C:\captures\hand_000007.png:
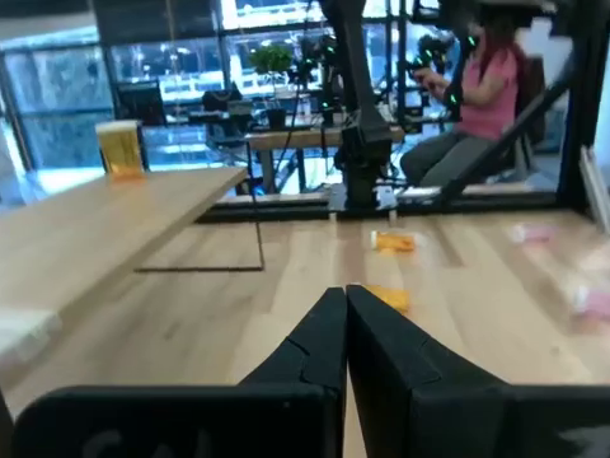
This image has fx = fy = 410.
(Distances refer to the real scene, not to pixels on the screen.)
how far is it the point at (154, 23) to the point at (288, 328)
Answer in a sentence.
As the crow flies, the point at (154, 23) to the point at (288, 328) is 441.4 cm.
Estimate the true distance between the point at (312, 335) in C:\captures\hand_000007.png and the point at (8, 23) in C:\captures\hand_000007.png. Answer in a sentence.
The Euclidean distance from the point at (312, 335) in C:\captures\hand_000007.png to the point at (8, 23) in C:\captures\hand_000007.png measures 525.9 cm.
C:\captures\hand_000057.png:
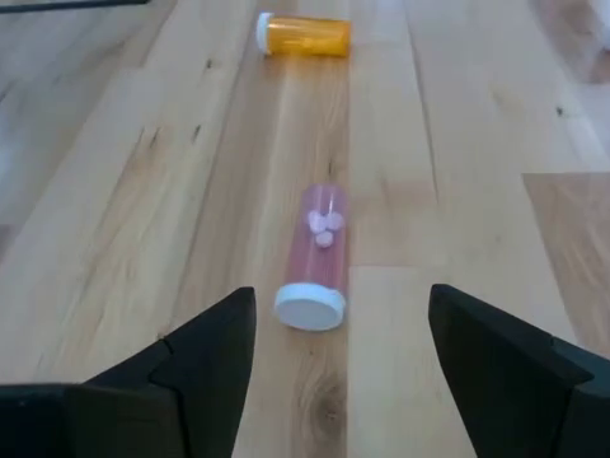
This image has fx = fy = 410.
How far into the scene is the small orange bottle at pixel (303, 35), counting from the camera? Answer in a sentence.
The depth at the small orange bottle at pixel (303, 35) is 28.6 cm.
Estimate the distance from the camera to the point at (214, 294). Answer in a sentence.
The z-distance from the camera to the point at (214, 294) is 18.3 cm.
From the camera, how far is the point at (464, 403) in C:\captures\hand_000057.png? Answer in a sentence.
In camera coordinates, the point at (464, 403) in C:\captures\hand_000057.png has a depth of 8.8 cm.
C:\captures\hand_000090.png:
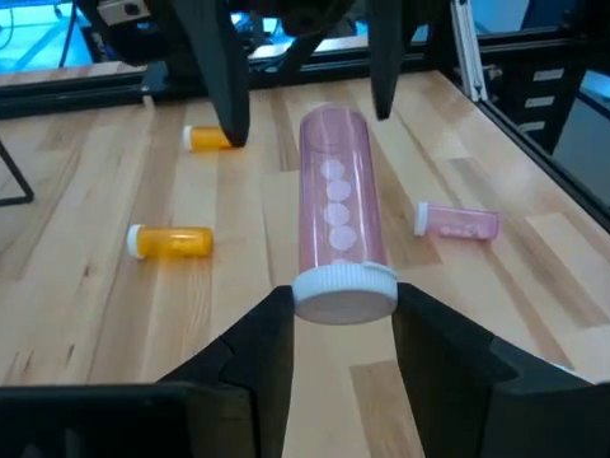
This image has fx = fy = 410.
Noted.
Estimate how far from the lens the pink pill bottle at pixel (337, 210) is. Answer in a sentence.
Measured from the camera, the pink pill bottle at pixel (337, 210) is 10.7 cm away.
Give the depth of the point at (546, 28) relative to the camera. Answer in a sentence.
The range from the camera to the point at (546, 28) is 64.7 cm.
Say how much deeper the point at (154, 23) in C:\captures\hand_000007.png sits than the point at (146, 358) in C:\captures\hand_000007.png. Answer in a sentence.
The range offset of the point at (154, 23) in C:\captures\hand_000007.png beyond the point at (146, 358) in C:\captures\hand_000007.png is 362.0 cm.
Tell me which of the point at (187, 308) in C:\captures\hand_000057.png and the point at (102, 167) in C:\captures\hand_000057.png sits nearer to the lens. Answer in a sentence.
Between the point at (187, 308) in C:\captures\hand_000057.png and the point at (102, 167) in C:\captures\hand_000057.png, the lens is nearest to the point at (187, 308) in C:\captures\hand_000057.png.
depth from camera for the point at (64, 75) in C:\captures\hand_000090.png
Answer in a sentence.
Judging by eye, the point at (64, 75) in C:\captures\hand_000090.png is 64.5 cm from the camera.
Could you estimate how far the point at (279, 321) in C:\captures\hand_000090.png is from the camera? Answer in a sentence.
The point at (279, 321) in C:\captures\hand_000090.png is at a depth of 8.3 cm.
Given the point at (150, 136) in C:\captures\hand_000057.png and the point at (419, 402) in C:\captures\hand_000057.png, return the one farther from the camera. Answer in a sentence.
Of the point at (150, 136) in C:\captures\hand_000057.png and the point at (419, 402) in C:\captures\hand_000057.png, the more distant from the viewpoint is the point at (150, 136) in C:\captures\hand_000057.png.
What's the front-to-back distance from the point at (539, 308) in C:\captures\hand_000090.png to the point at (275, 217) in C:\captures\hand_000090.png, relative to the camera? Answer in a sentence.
Along the optical axis, the point at (275, 217) in C:\captures\hand_000090.png is offset behind the point at (539, 308) in C:\captures\hand_000090.png by 8.9 cm.
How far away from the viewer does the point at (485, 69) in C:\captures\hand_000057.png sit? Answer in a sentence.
The point at (485, 69) in C:\captures\hand_000057.png lies at roughly 26.8 cm from the camera.
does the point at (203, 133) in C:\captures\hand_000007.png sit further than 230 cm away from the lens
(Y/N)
Y.
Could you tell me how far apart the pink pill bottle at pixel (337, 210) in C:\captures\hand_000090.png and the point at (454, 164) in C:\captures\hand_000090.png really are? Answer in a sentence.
Taking depth into account, the pink pill bottle at pixel (337, 210) in C:\captures\hand_000090.png and the point at (454, 164) in C:\captures\hand_000090.png are 34.9 cm apart.
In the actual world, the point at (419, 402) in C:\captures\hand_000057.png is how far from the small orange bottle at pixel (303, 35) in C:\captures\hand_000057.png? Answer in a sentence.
The segment joining the point at (419, 402) in C:\captures\hand_000057.png and the small orange bottle at pixel (303, 35) in C:\captures\hand_000057.png has a length of 24.5 cm.
